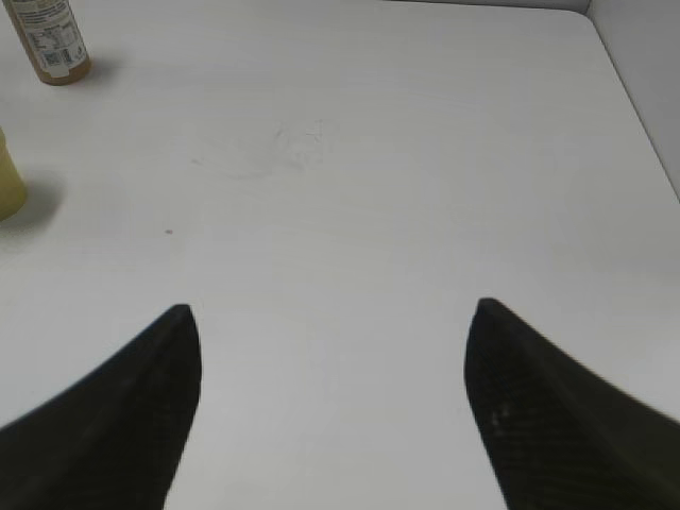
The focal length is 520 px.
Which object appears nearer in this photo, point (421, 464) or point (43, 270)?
point (421, 464)

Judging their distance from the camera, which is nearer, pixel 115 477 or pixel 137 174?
pixel 115 477

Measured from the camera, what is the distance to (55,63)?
48.4 cm

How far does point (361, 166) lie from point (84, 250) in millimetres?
228

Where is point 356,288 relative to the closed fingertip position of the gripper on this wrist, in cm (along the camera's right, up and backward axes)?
(1.1, -1.3, -25.5)

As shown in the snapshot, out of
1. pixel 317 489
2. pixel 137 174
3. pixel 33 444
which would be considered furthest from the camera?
pixel 137 174

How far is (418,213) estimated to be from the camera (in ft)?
1.380

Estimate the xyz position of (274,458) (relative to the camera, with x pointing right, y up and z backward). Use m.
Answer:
(-0.039, -0.129, -0.304)

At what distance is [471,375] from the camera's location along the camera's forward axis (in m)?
0.119

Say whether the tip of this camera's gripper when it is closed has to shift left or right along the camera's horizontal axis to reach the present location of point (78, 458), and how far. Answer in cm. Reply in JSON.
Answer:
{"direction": "left", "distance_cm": 3.2}

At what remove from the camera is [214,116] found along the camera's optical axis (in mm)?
485

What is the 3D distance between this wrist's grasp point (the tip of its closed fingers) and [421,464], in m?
0.217

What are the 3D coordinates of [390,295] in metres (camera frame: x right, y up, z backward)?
(0.034, -0.043, -0.373)

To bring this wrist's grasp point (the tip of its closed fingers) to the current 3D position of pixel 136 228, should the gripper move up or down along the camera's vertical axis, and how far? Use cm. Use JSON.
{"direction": "up", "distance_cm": 3.1}

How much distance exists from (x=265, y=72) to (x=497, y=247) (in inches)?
11.49

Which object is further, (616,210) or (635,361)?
(616,210)

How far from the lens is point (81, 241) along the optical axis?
15.46 inches

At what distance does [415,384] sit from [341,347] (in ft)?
0.175

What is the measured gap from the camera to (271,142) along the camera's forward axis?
1.526 feet

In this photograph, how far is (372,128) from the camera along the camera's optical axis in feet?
1.582

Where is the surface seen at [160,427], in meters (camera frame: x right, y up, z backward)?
(-0.033, -0.035, -0.096)

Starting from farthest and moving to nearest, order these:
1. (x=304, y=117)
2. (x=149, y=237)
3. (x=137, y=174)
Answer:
1. (x=304, y=117)
2. (x=137, y=174)
3. (x=149, y=237)

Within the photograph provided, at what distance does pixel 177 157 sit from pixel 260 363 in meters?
0.207

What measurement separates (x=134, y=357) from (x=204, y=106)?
1.429 feet

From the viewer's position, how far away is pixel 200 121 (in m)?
0.479

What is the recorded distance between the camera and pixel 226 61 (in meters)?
0.538

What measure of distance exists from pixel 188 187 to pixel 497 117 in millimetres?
292
